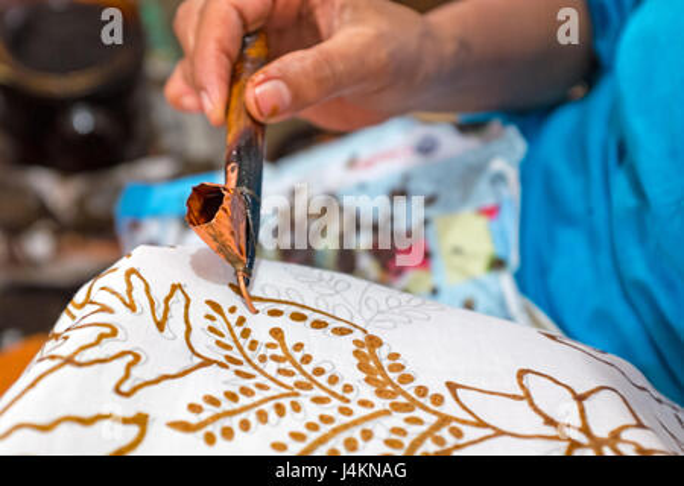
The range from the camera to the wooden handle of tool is 0.478 m.
